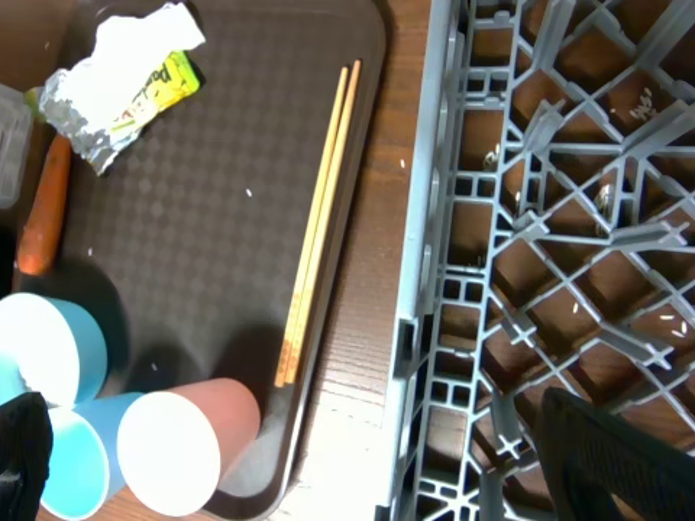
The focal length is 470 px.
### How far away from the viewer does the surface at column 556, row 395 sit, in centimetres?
The camera is 9.3 cm from the surface at column 556, row 395.

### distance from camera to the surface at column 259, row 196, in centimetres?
About 36.0 cm.

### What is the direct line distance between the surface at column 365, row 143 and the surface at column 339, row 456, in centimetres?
About 22.9 cm.

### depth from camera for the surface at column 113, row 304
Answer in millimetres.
Looks like 395 mm.

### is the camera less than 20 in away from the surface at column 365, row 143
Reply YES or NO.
YES.

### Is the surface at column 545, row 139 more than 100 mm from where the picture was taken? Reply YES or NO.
YES.

